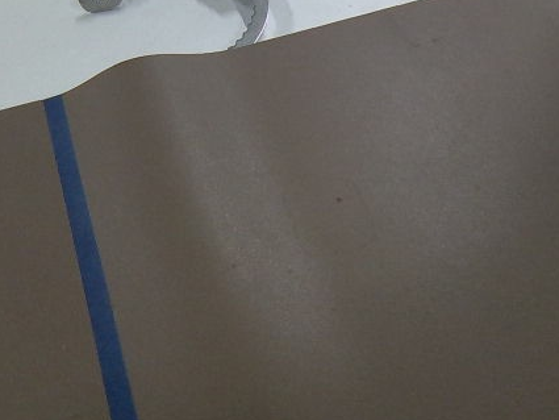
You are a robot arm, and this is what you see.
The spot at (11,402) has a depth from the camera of 261 millimeters.
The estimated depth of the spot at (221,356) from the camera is 266 millimeters.
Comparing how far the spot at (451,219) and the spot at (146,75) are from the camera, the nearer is the spot at (451,219).
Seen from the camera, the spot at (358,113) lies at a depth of 331 millimeters.
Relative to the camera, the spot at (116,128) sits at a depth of 332 millimeters.
